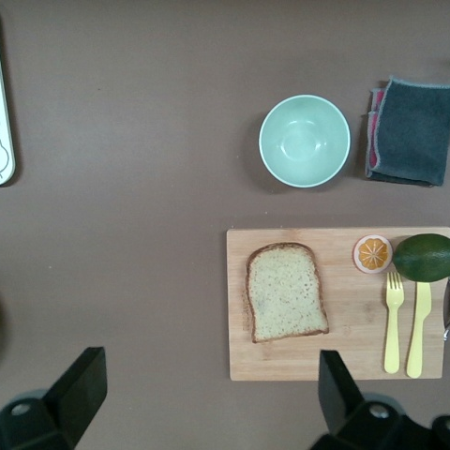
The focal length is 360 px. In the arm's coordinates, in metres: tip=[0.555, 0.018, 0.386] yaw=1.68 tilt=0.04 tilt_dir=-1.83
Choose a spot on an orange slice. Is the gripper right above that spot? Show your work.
Orange slice: at (373, 252)
Where the gripper would land: (239, 240)
Gap right in the image ≈ 0.196 m
Gap up in the image ≈ -0.018 m
Image right, in the arm's axes = (cos(yaw), sin(yaw)) = (cos(1.68), sin(1.68)) = (-0.109, 0.994)
Image up, in the arm's axes = (-sin(yaw), cos(yaw)) = (-0.994, -0.109)
Move = gap right * image right + gap up * image up = 0.196 * (-0.109, 0.994) + (-0.018) * (-0.994, -0.109) = (-0.003, 0.197) m
Goal = tip + move = (0.555, 0.018) + (-0.003, 0.197) = (0.552, 0.215) m
Distance to move = sqrt((-0.003)^2 + 0.197^2) = 0.197 m
Lined up (within 0.02 m)? 0.197 >= 0.02, so no
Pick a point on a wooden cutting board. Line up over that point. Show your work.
Wooden cutting board: at (352, 292)
Where the gripper would land: (239, 240)
Gap right in the image ≈ 0.169 m
Gap up in the image ≈ -0.081 m
Image right, in the arm's axes = (cos(yaw), sin(yaw)) = (cos(1.68), sin(1.68)) = (-0.109, 0.994)
Image up, in the arm's axes = (-sin(yaw), cos(yaw)) = (-0.994, -0.109)
Move = gap right * image right + gap up * image up = 0.169 * (-0.109, 0.994) + (-0.081) * (-0.994, -0.109) = (0.062, 0.177) m
Goal = tip + move = (0.555, 0.018) + (0.062, 0.177) = (0.617, 0.195) m
Distance to move = sqrt(0.062^2 + 0.177^2) = 0.188 m
Lined up before the move (within 0.02 m)? 0.188 >= 0.02, so no
